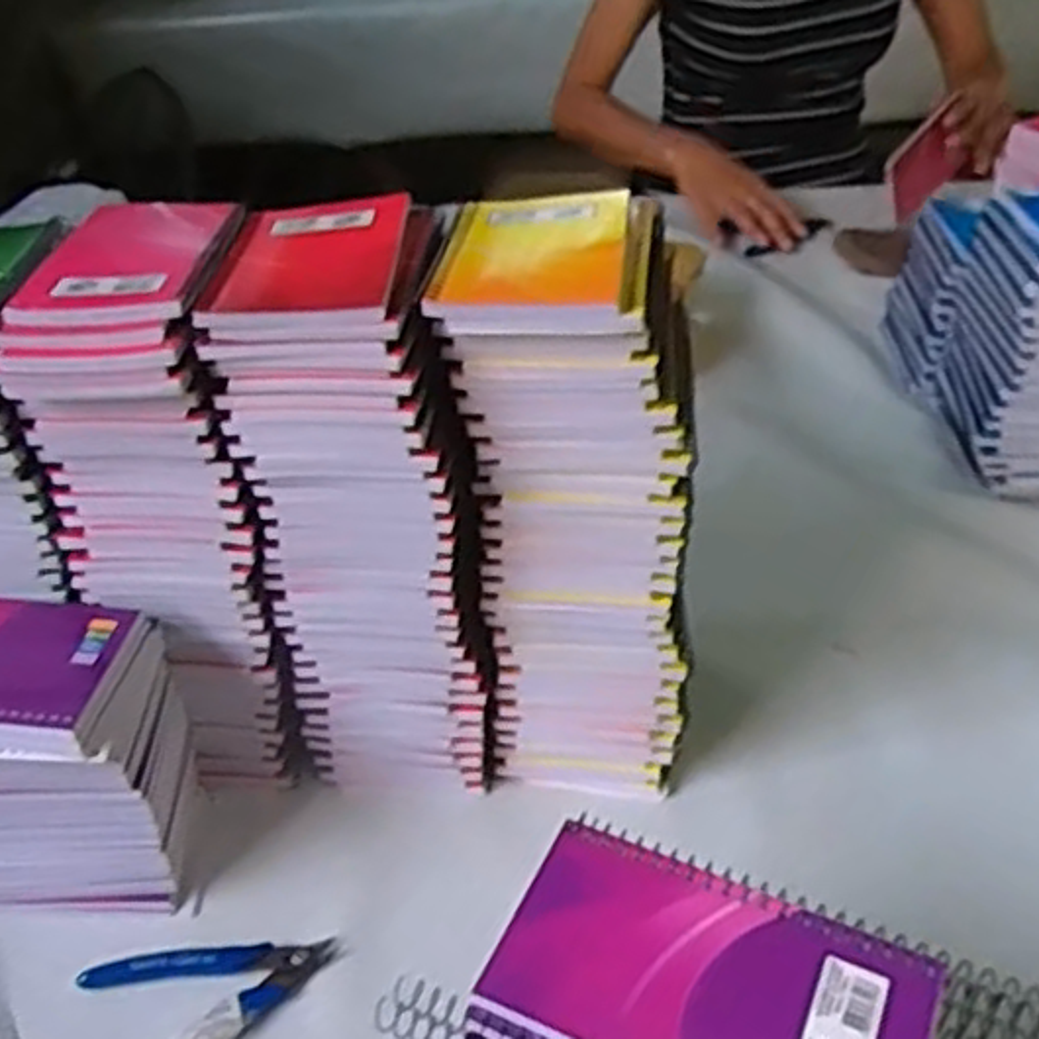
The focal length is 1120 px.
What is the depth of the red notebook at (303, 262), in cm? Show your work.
Endpoints: (195, 326), (409, 198)
True size: about 11.5 cm
Size in pixels = sqrt((409 - 195)^2 + (326 - 198)^2) = 249 px
Distance from the camera = focal length * true size / size in pixels = 1120 * 11.5 / 249 = 51.7 cm
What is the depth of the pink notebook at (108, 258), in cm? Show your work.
Endpoints: (2, 319), (243, 209)
True size: about 12.7 cm
Size in pixels = sqrt((243 - 2)^2 + (319 - 209)^2) = 265 px
Distance from the camera = focal length * true size / size in pixels = 1120 * 12.7 / 265 = 53.7 cm
